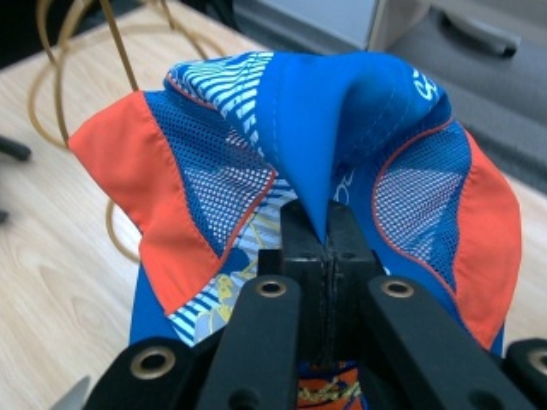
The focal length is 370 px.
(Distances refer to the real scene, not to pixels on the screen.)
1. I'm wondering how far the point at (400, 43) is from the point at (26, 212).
175.5 centimetres
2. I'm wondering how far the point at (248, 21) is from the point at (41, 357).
188.5 centimetres
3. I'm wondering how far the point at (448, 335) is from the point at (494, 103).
175.0 centimetres
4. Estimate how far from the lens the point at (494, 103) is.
150.1 centimetres
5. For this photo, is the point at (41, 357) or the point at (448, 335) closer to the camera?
the point at (448, 335)
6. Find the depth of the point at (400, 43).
173.6 centimetres
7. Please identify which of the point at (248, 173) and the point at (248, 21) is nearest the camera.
the point at (248, 173)
